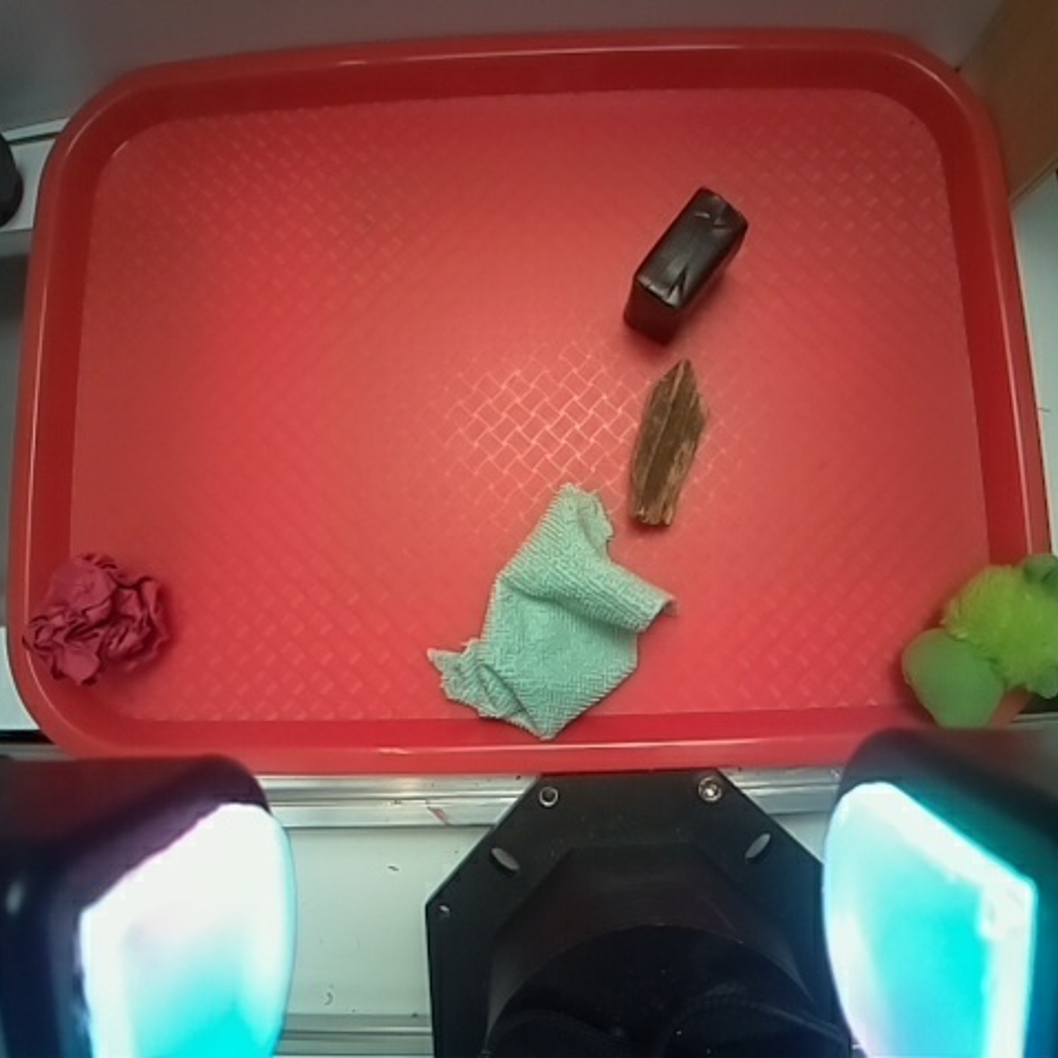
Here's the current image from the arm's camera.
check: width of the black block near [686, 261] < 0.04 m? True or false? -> true
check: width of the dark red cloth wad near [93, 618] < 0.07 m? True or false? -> true
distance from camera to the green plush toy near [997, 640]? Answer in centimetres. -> approx. 24.7 cm
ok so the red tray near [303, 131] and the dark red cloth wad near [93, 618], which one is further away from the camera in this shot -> the red tray
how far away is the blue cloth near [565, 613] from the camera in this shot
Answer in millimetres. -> approx. 270 mm
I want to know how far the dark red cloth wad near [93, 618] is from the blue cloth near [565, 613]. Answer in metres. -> approx. 0.178 m
